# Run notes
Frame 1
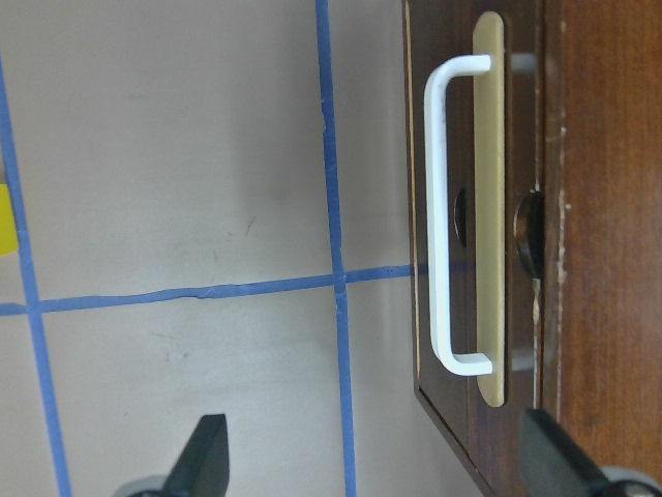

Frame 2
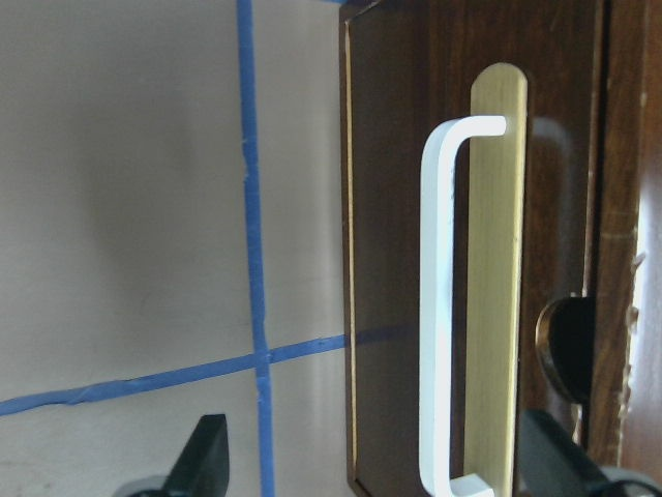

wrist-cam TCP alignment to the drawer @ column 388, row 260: 20 mm to the right; 36 mm up.
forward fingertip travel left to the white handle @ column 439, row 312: 33 mm.
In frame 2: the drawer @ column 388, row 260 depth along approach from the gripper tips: 136 mm.
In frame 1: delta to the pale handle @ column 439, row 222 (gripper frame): 44 mm to the right; 61 mm up; 107 mm forward.
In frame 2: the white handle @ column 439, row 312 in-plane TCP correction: 29 mm to the right; 30 mm up.
